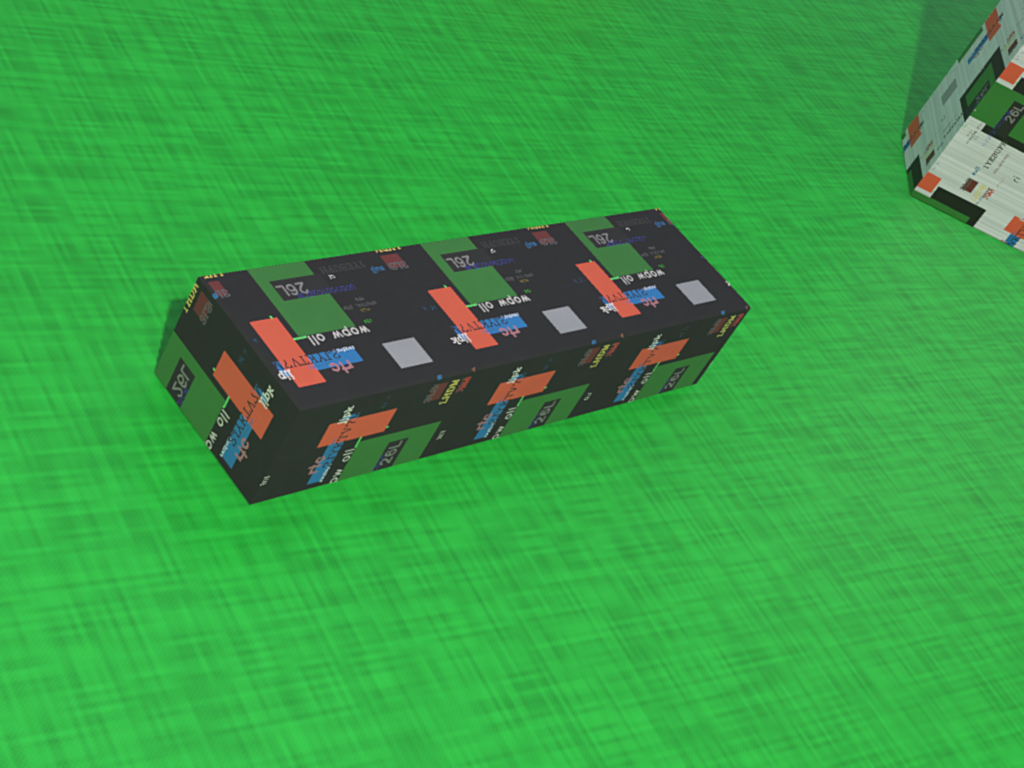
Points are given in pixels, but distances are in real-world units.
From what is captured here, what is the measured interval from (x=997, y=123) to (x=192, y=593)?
460mm

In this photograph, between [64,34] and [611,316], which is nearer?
[611,316]

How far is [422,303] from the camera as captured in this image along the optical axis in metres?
0.48

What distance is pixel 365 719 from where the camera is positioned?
0.42 m

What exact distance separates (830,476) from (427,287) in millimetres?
170

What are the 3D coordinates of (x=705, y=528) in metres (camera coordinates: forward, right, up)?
(0.530, 0.059, -0.044)

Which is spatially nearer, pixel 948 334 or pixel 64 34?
pixel 64 34

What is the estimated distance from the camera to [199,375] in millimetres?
454

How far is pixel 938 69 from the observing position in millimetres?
897

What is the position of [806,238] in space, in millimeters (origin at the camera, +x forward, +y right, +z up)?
(696, 118, 58)

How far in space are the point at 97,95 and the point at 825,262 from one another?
29.4 centimetres

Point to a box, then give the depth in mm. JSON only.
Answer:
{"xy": [439, 345], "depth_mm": 472}

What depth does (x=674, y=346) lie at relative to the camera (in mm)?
547

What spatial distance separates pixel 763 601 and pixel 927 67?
18.09 inches

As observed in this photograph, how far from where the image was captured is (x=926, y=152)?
772 mm

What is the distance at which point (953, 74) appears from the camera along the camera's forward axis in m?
0.78

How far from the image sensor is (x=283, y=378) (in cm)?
43.3

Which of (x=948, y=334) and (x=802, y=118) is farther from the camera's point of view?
(x=802, y=118)
